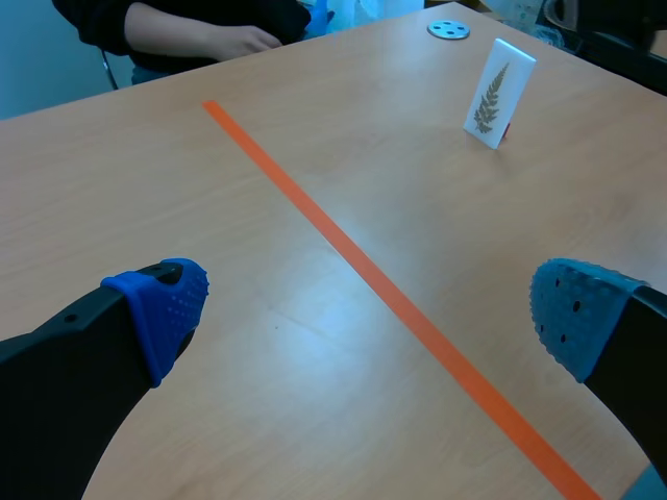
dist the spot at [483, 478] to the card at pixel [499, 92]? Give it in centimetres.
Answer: 41.1 centimetres.
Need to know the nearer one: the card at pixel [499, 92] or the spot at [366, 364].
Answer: The spot at [366, 364].
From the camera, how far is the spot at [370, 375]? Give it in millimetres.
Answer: 317 millimetres.
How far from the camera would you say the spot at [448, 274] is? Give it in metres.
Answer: 0.383 metres.
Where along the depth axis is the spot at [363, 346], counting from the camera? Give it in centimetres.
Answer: 33.2 centimetres.
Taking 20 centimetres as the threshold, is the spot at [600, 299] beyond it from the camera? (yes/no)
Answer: No.
